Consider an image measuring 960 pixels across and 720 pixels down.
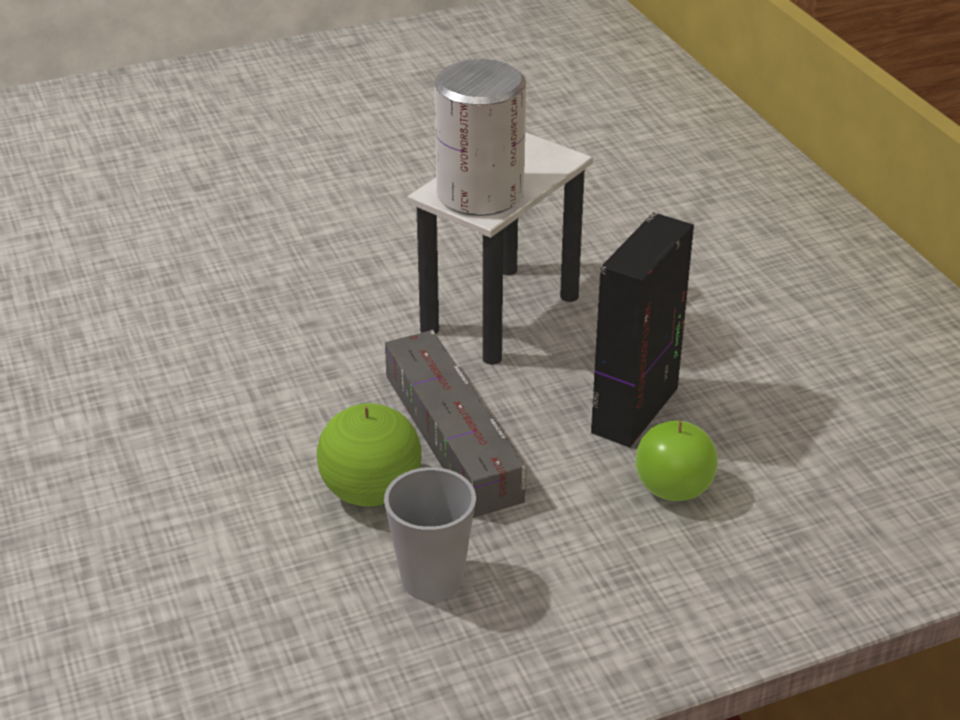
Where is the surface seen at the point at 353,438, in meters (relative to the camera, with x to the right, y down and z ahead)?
(-0.096, 0.060, 1.170)

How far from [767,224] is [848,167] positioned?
0.12m

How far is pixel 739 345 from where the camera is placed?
1380 millimetres

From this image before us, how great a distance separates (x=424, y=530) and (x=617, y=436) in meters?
0.25

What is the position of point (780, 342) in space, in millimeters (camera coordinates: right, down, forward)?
(270, -16, 1384)

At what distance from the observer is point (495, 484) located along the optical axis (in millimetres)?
1191

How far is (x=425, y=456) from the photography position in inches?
49.64

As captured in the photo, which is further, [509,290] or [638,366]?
[509,290]

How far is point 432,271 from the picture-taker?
1.35 meters

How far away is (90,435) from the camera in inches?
50.47

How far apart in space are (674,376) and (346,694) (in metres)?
0.42

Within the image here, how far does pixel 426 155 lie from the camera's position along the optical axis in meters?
1.65

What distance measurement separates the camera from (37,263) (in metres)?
1.48

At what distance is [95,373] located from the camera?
1348 mm

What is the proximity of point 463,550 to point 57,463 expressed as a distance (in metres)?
0.36

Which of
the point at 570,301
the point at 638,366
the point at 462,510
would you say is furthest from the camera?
the point at 570,301

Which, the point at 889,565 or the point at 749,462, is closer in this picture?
the point at 889,565
